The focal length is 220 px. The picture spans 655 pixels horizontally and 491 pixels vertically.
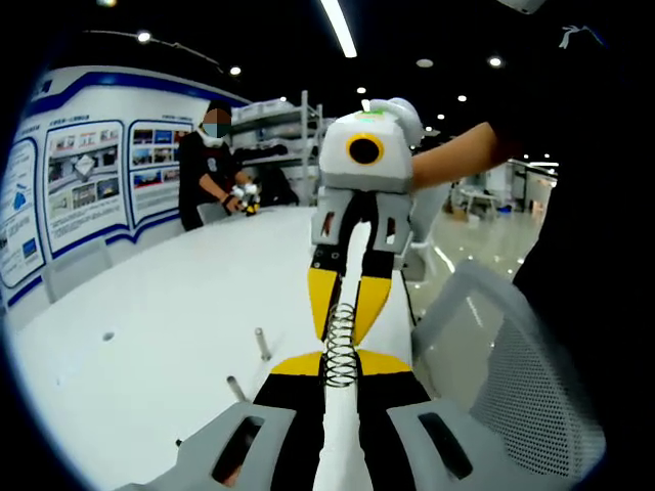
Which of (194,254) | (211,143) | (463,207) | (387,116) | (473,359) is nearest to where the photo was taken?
(387,116)

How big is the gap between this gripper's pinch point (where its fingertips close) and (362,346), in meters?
0.235

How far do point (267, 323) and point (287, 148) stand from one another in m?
2.288

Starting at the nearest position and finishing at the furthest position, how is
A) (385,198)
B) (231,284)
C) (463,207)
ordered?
1. (385,198)
2. (231,284)
3. (463,207)

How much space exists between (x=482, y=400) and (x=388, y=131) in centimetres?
29.6

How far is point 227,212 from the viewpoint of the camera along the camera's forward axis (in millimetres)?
1487

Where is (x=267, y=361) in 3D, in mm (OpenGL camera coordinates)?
(-101, -170, -291)

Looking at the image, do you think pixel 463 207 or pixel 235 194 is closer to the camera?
pixel 235 194

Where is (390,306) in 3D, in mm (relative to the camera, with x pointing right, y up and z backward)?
(117, -115, -427)

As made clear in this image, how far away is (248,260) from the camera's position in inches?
26.56

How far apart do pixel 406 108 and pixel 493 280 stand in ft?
0.756

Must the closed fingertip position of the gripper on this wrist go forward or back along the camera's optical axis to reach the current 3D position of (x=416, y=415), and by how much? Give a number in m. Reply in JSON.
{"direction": "back", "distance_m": 0.065}

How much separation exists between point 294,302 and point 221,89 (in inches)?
135.02

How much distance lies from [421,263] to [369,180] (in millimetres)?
1138

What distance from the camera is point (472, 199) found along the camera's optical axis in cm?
463.1

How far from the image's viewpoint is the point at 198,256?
715mm

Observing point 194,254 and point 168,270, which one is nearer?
point 168,270

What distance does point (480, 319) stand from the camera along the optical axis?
228 mm

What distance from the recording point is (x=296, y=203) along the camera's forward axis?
2.263m

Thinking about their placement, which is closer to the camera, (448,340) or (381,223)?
(381,223)

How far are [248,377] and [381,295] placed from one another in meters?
0.249

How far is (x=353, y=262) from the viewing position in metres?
0.651

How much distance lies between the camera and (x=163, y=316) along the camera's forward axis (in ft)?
1.189

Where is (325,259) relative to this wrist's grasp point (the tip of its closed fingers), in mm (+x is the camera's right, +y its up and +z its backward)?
(-9, 52, -38)

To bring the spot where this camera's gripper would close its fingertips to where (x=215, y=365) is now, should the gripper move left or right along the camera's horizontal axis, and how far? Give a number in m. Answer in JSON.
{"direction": "left", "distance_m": 0.188}

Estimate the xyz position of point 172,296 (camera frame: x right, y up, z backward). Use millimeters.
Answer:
(-420, -119, -444)

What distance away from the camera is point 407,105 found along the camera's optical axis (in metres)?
0.146
